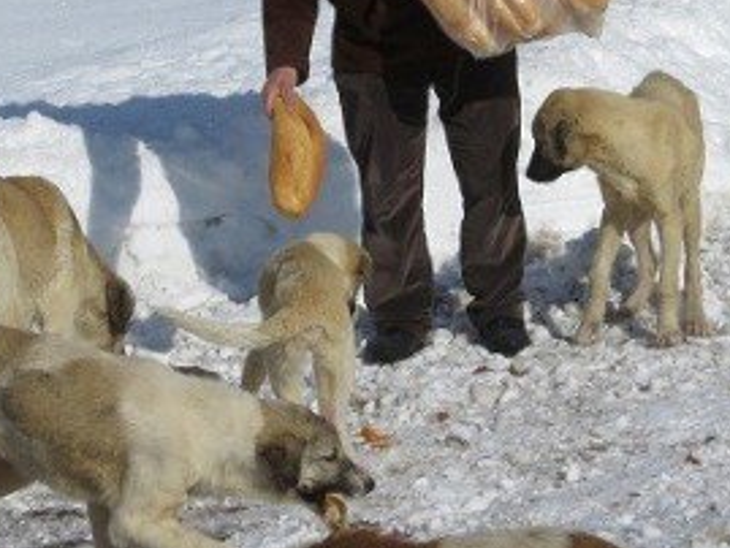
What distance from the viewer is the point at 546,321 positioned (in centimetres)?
953

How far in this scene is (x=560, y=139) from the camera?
9.10m

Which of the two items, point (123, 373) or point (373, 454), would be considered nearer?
point (123, 373)

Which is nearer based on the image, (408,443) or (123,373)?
(123,373)

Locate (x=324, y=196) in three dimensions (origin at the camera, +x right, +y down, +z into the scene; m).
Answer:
(-0.20, -0.37, 10.23)

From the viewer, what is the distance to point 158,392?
622 cm

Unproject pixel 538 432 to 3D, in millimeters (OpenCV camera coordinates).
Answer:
(668, 610, 8209)

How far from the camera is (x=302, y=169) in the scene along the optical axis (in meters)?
8.95

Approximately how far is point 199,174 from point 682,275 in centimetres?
240

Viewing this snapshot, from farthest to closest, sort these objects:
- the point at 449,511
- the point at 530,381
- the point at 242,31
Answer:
the point at 242,31
the point at 530,381
the point at 449,511

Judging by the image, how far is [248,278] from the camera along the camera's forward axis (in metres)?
10.1

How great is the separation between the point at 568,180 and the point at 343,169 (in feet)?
3.64

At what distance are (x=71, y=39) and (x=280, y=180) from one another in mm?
8823

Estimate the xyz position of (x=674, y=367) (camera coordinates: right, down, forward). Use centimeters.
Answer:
(128, 38, 880)

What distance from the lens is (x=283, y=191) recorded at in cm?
893

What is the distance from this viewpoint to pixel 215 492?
6.26m

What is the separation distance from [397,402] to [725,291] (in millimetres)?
1879

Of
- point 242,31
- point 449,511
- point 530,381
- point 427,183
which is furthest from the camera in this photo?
point 242,31

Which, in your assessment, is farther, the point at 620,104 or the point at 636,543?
the point at 620,104

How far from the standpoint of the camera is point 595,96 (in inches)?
360

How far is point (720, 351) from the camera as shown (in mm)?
8969

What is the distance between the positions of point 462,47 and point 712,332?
166 centimetres

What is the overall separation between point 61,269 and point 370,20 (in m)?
1.82
